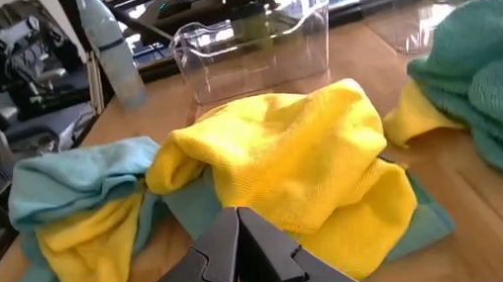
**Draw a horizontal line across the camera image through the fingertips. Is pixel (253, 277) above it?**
No.

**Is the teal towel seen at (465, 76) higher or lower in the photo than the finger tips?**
Higher.

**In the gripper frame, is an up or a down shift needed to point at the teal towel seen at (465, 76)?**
Up.

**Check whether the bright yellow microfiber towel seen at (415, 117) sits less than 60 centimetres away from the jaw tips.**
Yes.

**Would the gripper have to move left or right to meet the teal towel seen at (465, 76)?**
Right.

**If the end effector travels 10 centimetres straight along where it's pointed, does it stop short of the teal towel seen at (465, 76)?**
Yes.

